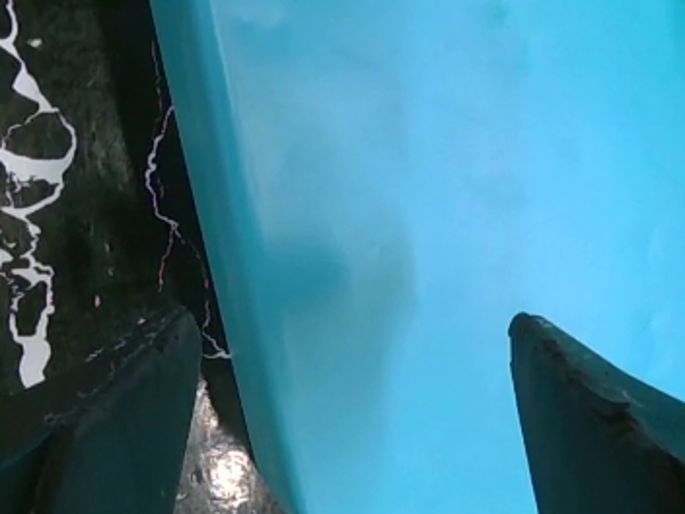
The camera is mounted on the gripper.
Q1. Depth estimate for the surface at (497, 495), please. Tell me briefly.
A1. It's 0.20 m away.

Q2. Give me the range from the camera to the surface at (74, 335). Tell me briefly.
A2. I'd say 0.22 m.

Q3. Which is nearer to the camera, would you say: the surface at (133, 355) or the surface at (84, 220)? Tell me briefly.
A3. The surface at (133, 355) is nearer the lens.

